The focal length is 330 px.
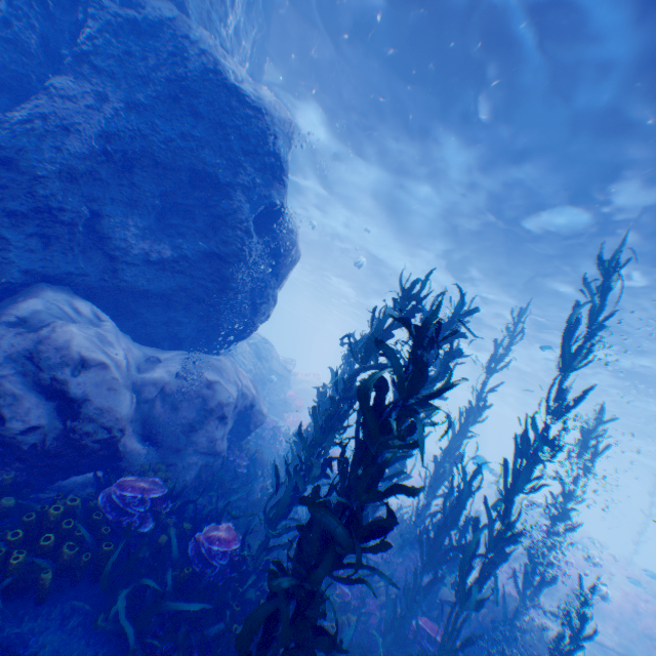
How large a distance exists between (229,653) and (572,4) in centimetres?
1215

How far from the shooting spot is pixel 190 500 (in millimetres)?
6215

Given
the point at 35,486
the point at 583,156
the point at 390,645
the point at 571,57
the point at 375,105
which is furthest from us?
the point at 375,105

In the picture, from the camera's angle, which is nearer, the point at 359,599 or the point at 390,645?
the point at 390,645

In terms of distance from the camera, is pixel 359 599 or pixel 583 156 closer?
pixel 359 599

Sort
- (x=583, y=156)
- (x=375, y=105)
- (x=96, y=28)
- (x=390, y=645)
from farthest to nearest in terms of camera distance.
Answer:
1. (x=375, y=105)
2. (x=583, y=156)
3. (x=96, y=28)
4. (x=390, y=645)

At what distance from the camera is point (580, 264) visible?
12719mm

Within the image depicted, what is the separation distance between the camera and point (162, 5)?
697cm

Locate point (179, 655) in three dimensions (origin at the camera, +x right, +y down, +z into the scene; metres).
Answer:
(-1.80, 3.97, 3.98)

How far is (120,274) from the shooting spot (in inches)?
298

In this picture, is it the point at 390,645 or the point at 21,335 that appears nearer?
the point at 21,335

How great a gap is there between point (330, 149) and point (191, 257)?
353 inches

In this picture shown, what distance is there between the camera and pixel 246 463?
930 cm

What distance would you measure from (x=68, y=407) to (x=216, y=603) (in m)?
3.73

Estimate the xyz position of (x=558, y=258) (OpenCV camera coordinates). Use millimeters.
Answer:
(9164, -2755, 13062)

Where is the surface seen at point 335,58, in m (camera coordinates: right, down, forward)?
(0.23, -8.10, 9.88)

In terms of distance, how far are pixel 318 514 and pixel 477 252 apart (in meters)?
15.4

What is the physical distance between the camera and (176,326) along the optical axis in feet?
29.3

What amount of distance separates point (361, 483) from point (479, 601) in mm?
3423

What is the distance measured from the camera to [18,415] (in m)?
4.89

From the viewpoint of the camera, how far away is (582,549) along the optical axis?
47.6 ft

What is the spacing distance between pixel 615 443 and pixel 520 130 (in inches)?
1680

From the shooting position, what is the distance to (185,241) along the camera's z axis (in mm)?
8305
